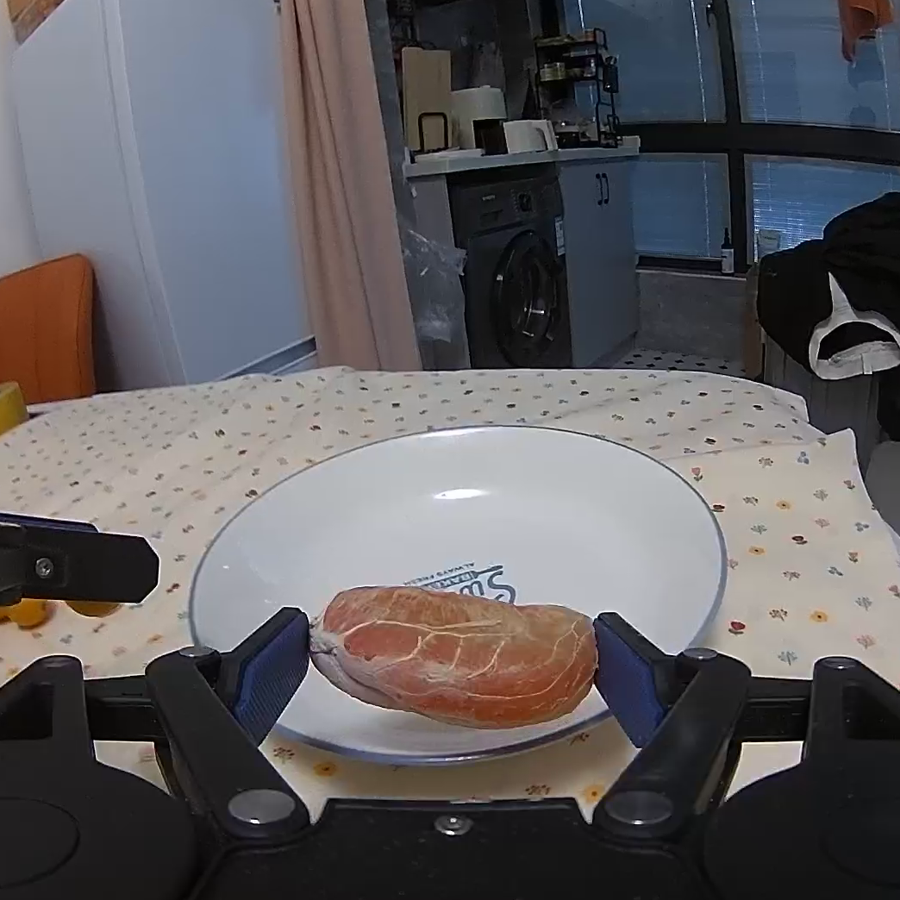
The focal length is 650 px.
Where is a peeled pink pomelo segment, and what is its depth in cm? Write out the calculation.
Position in the image: (455, 659)
Edge pixels: (311, 639), (593, 676)
Apparent span = sqrt((593 - 311)^2 + (676 - 639)^2) = 284 px
Actual span ≈ 6.0 cm
Depth = focal length * actual span / apparent span = 650 * 6.0 / 284 = 13.7 cm
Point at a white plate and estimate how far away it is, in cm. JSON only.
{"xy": [517, 515], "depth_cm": 30.4}
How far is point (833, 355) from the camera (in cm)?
93.9
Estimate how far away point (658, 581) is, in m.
0.236
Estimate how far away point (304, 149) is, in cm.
114.3
